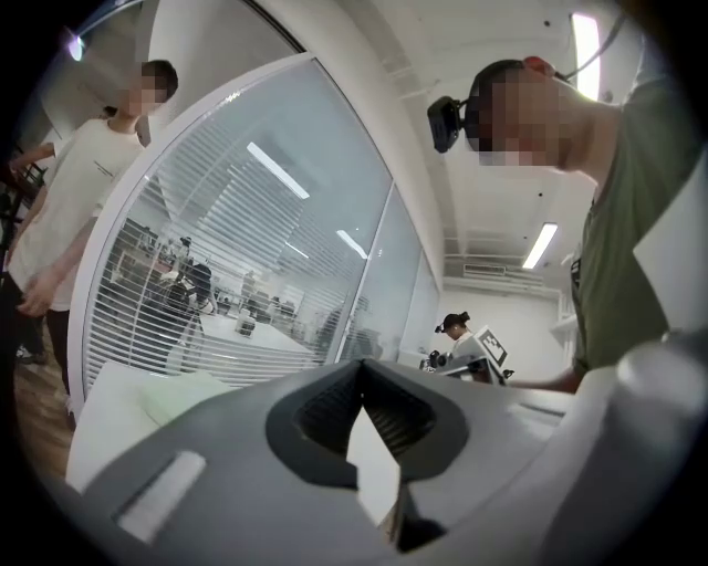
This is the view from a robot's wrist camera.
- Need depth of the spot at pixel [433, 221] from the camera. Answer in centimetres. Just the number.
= 218
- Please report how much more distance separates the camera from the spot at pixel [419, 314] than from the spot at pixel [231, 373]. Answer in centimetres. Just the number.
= 163
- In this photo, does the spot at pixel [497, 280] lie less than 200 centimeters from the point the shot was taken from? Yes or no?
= No.
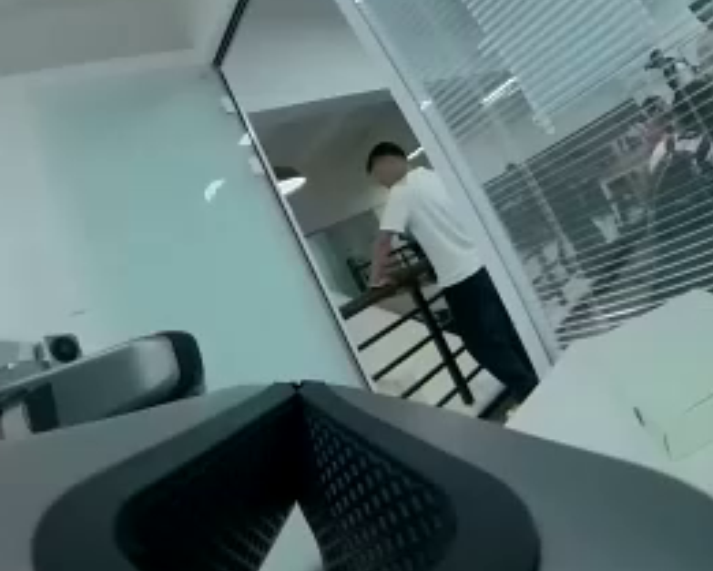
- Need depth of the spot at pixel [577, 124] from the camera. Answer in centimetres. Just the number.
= 74
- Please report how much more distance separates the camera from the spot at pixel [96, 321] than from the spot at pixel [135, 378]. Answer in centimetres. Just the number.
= 113
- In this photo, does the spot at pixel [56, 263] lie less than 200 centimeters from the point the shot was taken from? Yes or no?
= Yes.
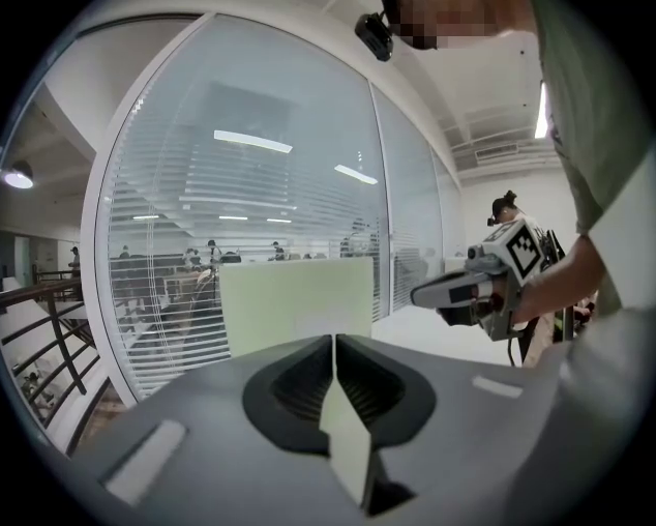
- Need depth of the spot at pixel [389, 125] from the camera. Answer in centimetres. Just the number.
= 77
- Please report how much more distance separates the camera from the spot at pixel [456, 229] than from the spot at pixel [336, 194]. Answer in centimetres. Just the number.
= 124
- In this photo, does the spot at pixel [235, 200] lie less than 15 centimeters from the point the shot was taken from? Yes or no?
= No.
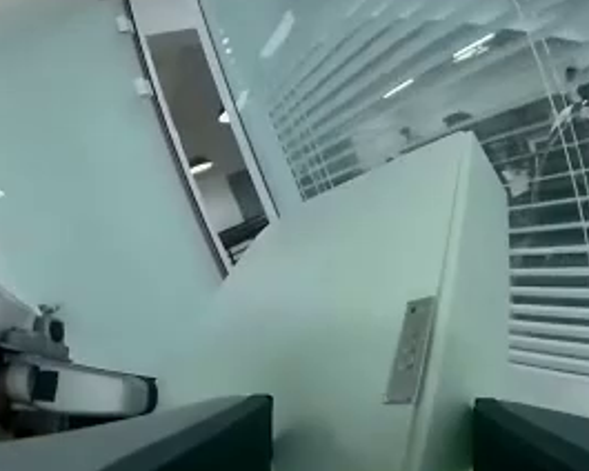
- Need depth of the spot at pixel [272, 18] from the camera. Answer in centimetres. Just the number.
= 47
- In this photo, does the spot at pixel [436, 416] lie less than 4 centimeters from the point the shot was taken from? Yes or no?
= No.
